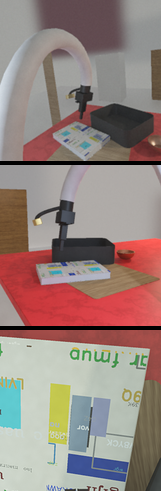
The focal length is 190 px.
> depth from camera for the point at column 124, row 356
Measure in mm. Tell me briefly.
Around 147 mm.
> Depth to the book at column 43, row 424, please. Measure in mm. Tell me briefly.
172 mm, roughly.
> What's the z-distance of the point at column 37, row 347 from the camera in mm? Tell me briefly.
Close to 156 mm.
> Depth of the point at column 95, row 480 from the viewer in mm? Tell me briefly.
179 mm or so.
> Quick check: how far is the book at column 43, row 424 from the point at column 101, row 454 in mm? Tell me briefly.
60 mm
> Depth estimate for the point at column 34, row 454, please. Measure in mm. Tell me briefly.
Close to 181 mm.
